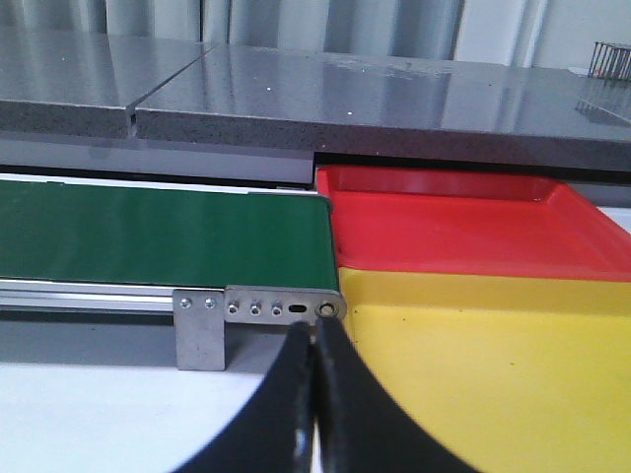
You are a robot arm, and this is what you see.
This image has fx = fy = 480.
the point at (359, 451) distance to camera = 65 mm
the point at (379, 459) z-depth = 63 mm
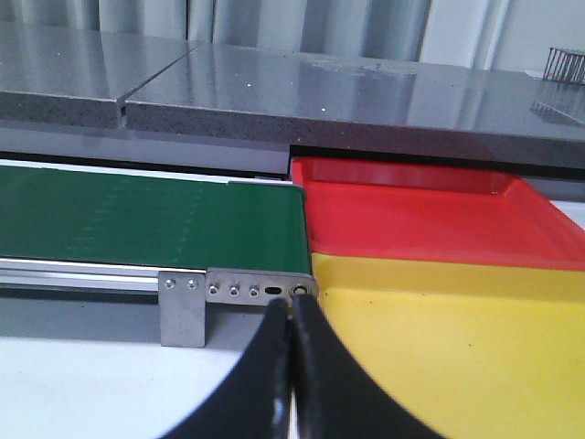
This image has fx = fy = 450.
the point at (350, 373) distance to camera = 78 mm
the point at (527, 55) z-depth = 1153 mm
